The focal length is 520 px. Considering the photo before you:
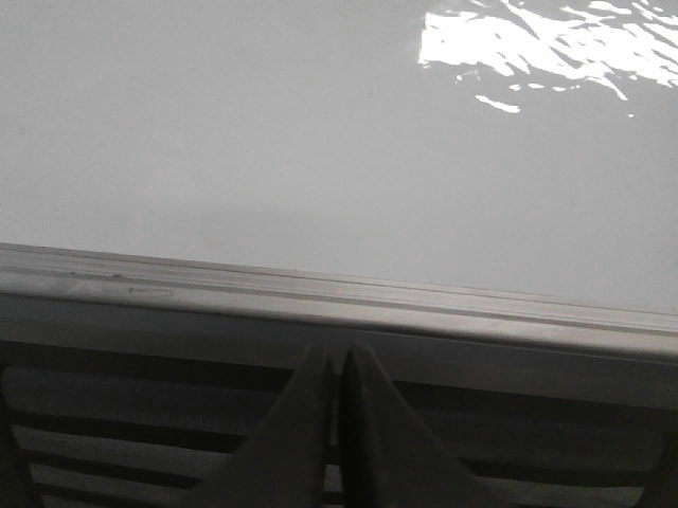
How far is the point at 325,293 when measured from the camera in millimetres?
209

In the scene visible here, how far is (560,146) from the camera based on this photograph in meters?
0.21

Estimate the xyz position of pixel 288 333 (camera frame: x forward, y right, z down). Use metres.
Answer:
(0.212, -0.021, 0.041)

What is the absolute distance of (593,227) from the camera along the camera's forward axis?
0.21 metres

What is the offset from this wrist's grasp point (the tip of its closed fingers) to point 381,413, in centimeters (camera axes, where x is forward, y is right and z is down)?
(-3.2, 0.7, -0.4)

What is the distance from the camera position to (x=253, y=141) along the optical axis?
0.713ft

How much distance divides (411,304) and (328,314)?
33mm

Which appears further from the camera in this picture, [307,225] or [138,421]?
[138,421]

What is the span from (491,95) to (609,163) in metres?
0.06

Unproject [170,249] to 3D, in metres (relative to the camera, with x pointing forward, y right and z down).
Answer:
(0.213, -0.069, 0.007)

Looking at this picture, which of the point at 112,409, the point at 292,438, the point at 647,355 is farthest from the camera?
the point at 112,409

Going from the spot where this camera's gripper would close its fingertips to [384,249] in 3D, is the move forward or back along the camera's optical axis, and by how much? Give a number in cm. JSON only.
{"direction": "forward", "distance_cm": 9.5}

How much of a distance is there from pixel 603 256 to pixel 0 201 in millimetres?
245

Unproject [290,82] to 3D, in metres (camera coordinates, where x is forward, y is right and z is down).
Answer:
(0.219, -0.020, -0.063)

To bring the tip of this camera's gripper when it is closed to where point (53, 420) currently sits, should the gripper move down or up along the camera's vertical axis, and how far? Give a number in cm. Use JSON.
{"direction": "down", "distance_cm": 8.2}

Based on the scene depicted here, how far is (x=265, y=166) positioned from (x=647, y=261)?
15.8 centimetres

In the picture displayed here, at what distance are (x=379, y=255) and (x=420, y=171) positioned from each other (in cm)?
3.8

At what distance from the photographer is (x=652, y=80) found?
21.6 centimetres

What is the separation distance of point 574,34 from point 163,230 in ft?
0.62

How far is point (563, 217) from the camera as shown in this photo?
211mm

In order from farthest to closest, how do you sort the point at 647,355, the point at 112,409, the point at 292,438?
the point at 112,409 > the point at 647,355 > the point at 292,438

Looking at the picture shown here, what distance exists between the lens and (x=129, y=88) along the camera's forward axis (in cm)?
22.0

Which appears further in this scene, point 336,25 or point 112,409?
point 112,409

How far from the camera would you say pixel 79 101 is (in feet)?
0.72

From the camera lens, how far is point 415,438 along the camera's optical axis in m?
0.08

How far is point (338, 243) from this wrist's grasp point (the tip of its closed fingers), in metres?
0.10
